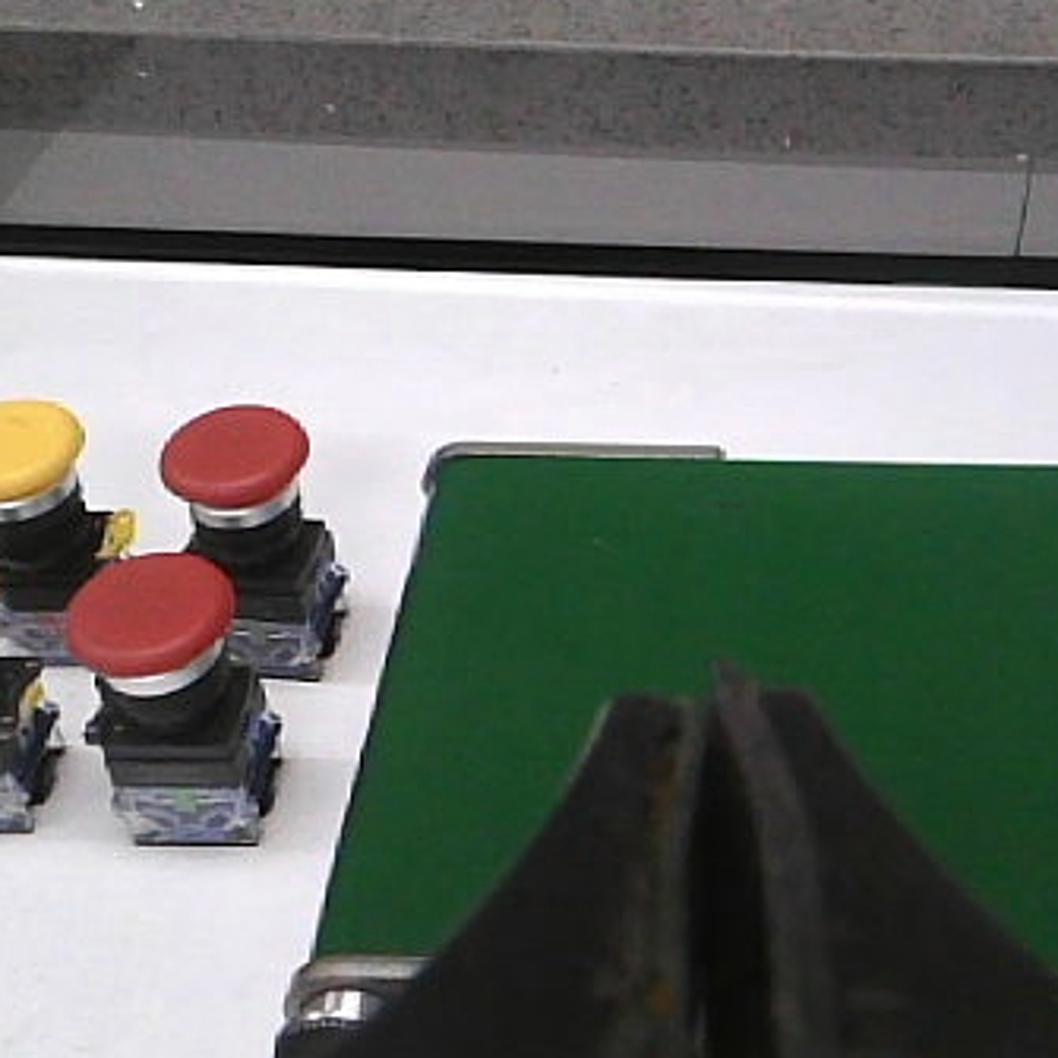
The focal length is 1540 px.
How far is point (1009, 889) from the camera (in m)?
0.313
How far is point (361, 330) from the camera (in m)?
0.576
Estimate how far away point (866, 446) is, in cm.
52.4
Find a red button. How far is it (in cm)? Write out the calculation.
Location: (235, 459)
Edges: (162, 456), (307, 456)
Apparent size = 307 - 162 = 145 px
Physical size ~ 3.7 cm
Depth = focal length * physical size / apparent size = 1540 * 3.7 / 145 = 39.3 cm
